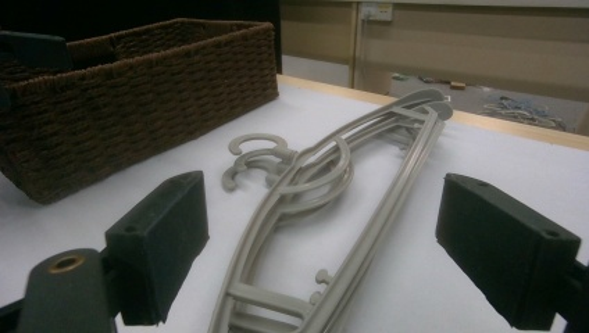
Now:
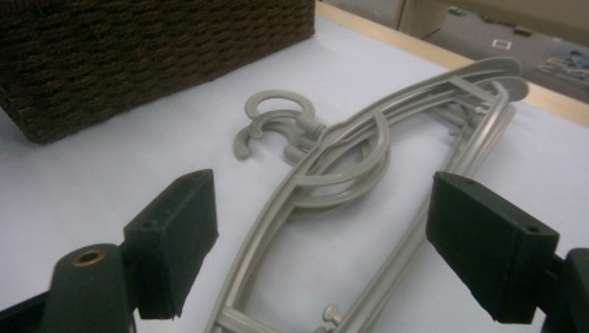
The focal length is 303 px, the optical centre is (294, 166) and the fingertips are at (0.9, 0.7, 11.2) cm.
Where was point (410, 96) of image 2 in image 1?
[363, 125]
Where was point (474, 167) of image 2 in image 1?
[417, 167]
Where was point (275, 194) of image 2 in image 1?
[262, 203]
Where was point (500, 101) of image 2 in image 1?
[431, 119]
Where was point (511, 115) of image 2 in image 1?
[442, 128]
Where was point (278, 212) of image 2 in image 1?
[267, 216]
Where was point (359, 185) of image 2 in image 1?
[333, 189]
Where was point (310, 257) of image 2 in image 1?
[299, 254]
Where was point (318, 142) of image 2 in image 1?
[293, 162]
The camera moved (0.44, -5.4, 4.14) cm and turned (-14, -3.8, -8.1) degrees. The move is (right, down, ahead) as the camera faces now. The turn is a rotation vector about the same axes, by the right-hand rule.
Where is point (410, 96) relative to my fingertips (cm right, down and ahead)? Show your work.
Match in image 1: (363, 125)
Lens distortion: small
Without the rotation = (363, 125) rotated by (14, 3.8, 8.1) degrees = (401, 57)
Parallax in y = 57 - 96 = -39 px
Pixels from centre = 57 - 166 = -109 px
Depth = (focal length * move down - pixels from centre * move ahead) / parallax = (303 * (-5.4) - (-109) * 4.14) / (-39) = (-1636.2 - (-451.26)) / (-39) = -1184.94 / (-39) = 30.4 cm
Right of the camera = (x - centre x) * depth / focal length = (410 - 294) * 30.4 / 303 = 11.6 cm
Down from the camera = (y - centre y) * depth / focal length = (96 - 166) * 30.4 / 303 = -7.0 cm
Offset = (right, down, depth) - fingertips = (11.6, -7.0, 30.4) - (0.9, 0.7, 11.2) = (10.7, -7.7, 19.2) cm
Between the fingers? no
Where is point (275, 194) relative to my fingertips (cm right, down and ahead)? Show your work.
Match in image 1: (262, 203)
Lens distortion: small
Without the rotation = (262, 203) rotated by (14, 3.8, 8.1) degrees = (283, 125)
Parallax in y = 125 - 194 = -69 px
Pixels from centre = 125 - 166 = -41 px
Depth = (focal length * move down - pixels from centre * move ahead) / parallax = (303 * (-5.4) - (-41) * 4.14) / (-69) = (-1636.2 - (-169.74)) / (-69) = -1466.46 / (-69) = 21.3 cm
Right of the camera = (x - centre x) * depth / focal length = (275 - 294) * 21.3 / 303 = -1.3 cm
Down from the camera = (y - centre y) * depth / focal length = (194 - 166) * 21.3 / 303 = 2.0 cm
Offset = (right, down, depth) - fingertips = (-1.3, 2.0, 21.3) - (0.9, 0.7, 11.2) = (-2.2, 1.3, 10.1) cm
Between the fingers? no
